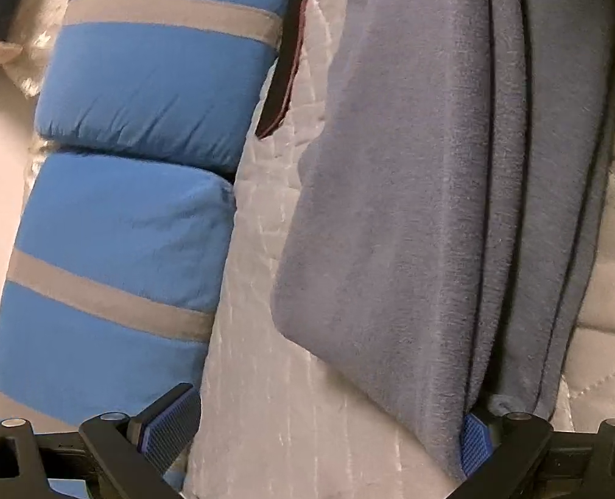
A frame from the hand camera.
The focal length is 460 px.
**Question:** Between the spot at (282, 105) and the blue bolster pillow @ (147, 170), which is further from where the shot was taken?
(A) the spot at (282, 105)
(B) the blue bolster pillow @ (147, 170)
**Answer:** (B) the blue bolster pillow @ (147, 170)

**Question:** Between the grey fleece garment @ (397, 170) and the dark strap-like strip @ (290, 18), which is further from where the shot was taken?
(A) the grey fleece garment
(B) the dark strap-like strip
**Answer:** (B) the dark strap-like strip

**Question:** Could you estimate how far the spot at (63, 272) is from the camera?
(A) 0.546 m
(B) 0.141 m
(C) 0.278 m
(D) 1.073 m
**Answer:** (A) 0.546 m

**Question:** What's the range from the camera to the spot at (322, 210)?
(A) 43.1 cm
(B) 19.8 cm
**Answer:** (B) 19.8 cm

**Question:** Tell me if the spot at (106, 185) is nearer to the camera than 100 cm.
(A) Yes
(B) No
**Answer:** (A) Yes

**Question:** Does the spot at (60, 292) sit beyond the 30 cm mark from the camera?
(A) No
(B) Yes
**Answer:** (B) Yes

